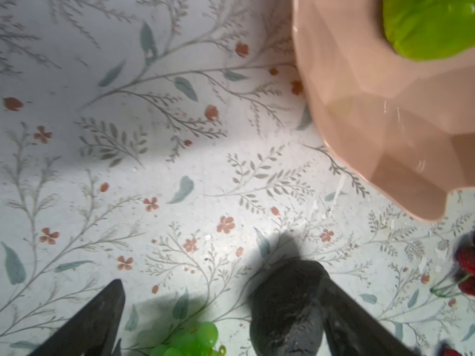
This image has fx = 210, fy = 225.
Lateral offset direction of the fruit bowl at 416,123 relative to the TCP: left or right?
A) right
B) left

A

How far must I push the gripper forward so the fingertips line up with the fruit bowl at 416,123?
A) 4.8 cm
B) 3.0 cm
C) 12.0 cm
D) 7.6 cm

C

